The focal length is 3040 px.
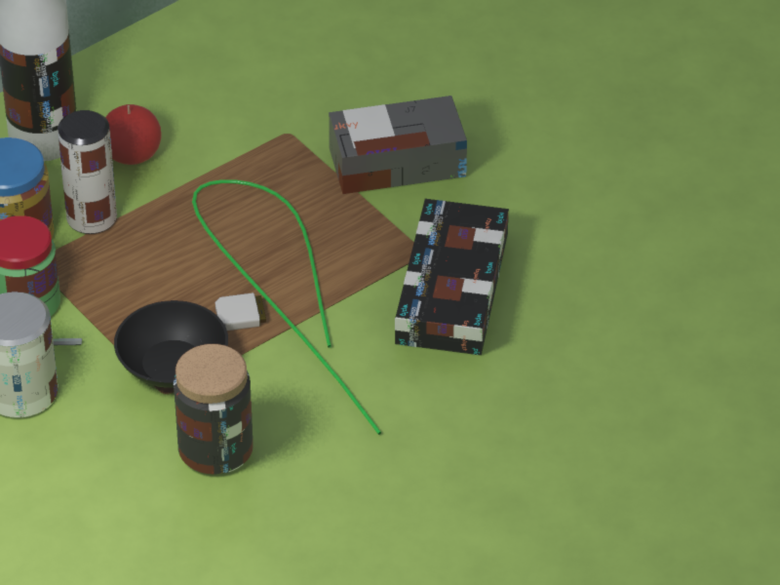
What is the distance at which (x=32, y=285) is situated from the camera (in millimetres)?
3056

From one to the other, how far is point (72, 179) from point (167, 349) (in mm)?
214

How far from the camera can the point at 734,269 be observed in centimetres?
316.2

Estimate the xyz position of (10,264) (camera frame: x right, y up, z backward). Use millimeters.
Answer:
(-379, 28, -3036)

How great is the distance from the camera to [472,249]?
3126 mm

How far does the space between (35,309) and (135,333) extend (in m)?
0.14

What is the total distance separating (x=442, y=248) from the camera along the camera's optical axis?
3127 millimetres

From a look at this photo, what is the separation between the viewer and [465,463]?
9.741ft

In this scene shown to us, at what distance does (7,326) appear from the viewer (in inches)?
116.00

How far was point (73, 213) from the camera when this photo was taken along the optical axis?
10.415 feet

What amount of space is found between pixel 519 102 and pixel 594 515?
1.972ft

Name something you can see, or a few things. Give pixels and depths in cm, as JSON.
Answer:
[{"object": "can", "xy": [87, 172], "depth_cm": 312.7}, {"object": "jar", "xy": [28, 260], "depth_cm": 303.5}]

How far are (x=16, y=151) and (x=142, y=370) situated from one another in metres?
0.27

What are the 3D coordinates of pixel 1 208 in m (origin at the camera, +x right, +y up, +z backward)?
(-0.397, 0.086, -3.107)

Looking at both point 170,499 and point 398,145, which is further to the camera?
point 398,145

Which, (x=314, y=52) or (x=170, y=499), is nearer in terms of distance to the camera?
(x=170, y=499)

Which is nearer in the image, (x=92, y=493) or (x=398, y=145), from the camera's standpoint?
(x=92, y=493)

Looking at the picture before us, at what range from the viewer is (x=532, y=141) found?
330.1cm
